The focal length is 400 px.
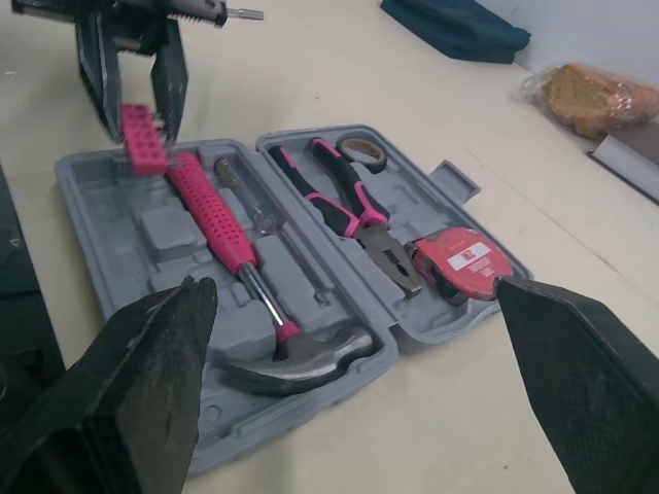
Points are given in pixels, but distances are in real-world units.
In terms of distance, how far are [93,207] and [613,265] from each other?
0.41m

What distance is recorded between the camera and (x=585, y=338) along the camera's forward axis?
66mm

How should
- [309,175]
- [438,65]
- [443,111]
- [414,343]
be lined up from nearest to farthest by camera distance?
[414,343] → [309,175] → [443,111] → [438,65]

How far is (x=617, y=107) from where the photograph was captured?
1.695ft

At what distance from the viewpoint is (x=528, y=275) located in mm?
275

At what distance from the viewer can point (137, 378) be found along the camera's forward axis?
0.06m

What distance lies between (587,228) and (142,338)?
435mm

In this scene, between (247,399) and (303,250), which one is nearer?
(247,399)

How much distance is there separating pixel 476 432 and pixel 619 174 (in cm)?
46.1

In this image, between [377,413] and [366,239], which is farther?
[366,239]

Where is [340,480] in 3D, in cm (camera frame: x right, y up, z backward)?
(0.4, -10.1, -17.7)

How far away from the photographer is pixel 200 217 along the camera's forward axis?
9.45 inches

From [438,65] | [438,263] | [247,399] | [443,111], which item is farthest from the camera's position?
[438,65]

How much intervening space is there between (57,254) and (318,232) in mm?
144

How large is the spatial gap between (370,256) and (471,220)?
0.319 feet

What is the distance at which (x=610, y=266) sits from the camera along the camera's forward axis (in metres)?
0.36

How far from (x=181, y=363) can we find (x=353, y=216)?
0.683 ft

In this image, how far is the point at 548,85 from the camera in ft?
1.95

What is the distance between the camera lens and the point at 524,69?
29.16 inches

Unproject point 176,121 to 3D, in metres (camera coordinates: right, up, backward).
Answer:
(-0.091, 0.074, -0.237)

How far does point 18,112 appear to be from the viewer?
28.4 cm

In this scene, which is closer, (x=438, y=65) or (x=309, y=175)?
(x=309, y=175)

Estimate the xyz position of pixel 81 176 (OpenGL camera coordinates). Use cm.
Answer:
(-15.0, 4.3, -24.2)
